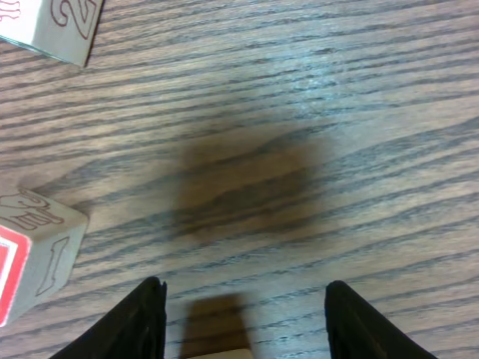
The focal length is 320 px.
> Hey, is the hand aimed at the red-faced cube @ (10,233) to within about 0.03 meters?
no
> What is the depth value of the red-faced cube @ (10,233), in meters? Use a full sentence.
The camera depth at the red-faced cube @ (10,233) is 0.091 meters.
